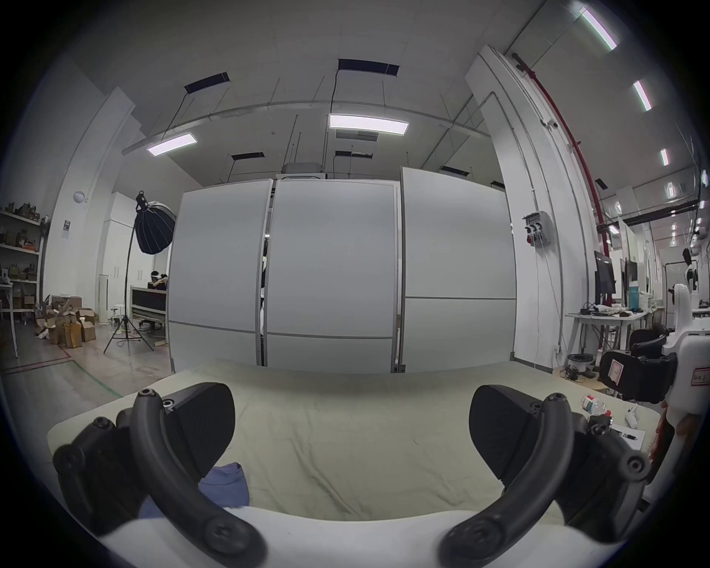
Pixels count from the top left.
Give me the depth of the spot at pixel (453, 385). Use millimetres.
889 millimetres or so.
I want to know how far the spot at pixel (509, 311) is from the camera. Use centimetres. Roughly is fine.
Depth: 161 centimetres.
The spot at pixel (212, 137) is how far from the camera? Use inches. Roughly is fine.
Around 171 inches.
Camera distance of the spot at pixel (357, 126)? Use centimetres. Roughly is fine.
I'd say 266 centimetres.
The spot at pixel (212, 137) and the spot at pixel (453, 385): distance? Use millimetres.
Looks like 7761 millimetres.
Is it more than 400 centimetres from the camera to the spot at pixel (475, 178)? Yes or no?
yes
